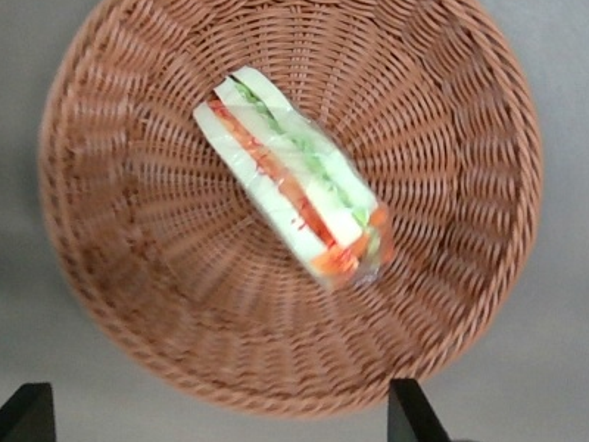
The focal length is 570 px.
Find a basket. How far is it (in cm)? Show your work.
Location: (131, 102)
Edges: (67, 278), (511, 55)
Size in the image = sqrt((511 - 67)^2 + (278 - 55)^2) = 497 px
Physical size ≈ 29.0 cm
Distance = focal length * physical size / size in the image = 570 * 29.0 / 497 = 33.3 cm
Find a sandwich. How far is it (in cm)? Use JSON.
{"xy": [292, 176], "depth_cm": 28.3}
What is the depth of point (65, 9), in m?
0.368
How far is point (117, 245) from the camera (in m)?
0.370
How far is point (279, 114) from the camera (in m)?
0.315
